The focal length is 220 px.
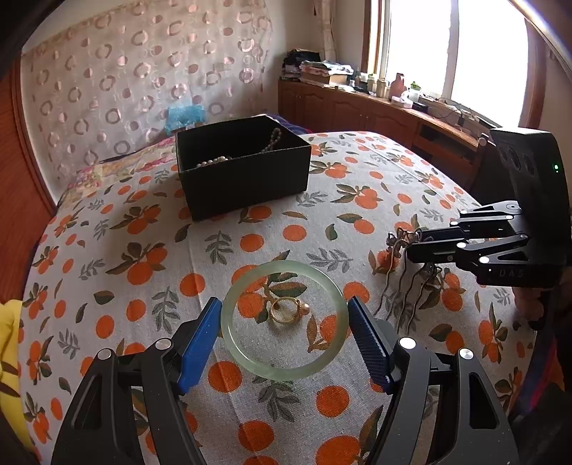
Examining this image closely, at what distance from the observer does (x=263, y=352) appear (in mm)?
126

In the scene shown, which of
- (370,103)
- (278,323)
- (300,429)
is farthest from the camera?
(370,103)

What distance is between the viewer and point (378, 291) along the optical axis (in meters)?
0.159

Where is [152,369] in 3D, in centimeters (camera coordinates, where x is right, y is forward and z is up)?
(-4.6, 5.6, -4.3)

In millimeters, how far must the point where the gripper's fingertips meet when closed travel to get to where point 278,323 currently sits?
20

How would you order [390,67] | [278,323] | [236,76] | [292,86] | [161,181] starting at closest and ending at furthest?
1. [278,323]
2. [161,181]
3. [390,67]
4. [236,76]
5. [292,86]

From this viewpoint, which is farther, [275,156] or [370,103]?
[370,103]

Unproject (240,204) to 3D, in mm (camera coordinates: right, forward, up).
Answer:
(-44, 212, 39)

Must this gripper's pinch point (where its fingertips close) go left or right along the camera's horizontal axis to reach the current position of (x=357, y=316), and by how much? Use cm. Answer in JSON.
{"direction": "right", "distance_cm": 3.6}

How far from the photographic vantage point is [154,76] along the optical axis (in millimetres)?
1182

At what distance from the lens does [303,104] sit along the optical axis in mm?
1696

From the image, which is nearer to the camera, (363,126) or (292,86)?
(363,126)

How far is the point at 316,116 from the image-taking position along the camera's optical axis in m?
1.645

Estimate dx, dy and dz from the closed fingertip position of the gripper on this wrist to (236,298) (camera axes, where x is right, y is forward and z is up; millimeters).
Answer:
(-29, -5, 2)

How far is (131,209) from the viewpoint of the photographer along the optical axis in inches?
8.50

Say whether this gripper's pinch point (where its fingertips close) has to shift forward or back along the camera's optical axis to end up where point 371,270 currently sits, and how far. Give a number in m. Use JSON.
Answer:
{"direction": "forward", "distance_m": 0.042}

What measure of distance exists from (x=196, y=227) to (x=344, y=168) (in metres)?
0.208

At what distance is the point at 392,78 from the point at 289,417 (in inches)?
86.20

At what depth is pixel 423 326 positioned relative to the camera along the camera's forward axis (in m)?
0.136

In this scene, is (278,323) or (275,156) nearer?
(278,323)

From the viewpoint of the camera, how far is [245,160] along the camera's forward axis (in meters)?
0.179

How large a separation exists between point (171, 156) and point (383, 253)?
115.0cm

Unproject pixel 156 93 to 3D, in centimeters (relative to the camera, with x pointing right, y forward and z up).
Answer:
(-110.0, 130.6, 127.3)

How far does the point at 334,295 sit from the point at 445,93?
1.835m

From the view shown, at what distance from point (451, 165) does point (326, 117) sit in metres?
1.053

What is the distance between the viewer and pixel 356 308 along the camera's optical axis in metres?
0.103

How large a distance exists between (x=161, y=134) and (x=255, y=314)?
207.9 centimetres
